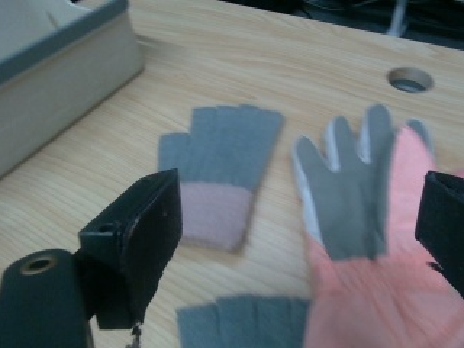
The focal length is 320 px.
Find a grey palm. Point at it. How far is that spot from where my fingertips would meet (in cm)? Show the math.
Where the fingertips would meet: pixel (292, 192), depth ≈ 11.2 cm
Grey palm: pixel (350, 189), depth ≈ 22.1 cm
Forward = object depth - fingertip depth = 22.1 - 11.2 = 10.9 cm
Right of the fingertips ≈ 4.9 cm
Down from the fingertips ≈ 0.4 cm
Straight-line distance = √(forward² + right² + down²) = √(10.9² + 4.9² + 0.4²) = 12.0 cm
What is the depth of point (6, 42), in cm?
40.0
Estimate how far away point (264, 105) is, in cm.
33.8
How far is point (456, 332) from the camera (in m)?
0.17
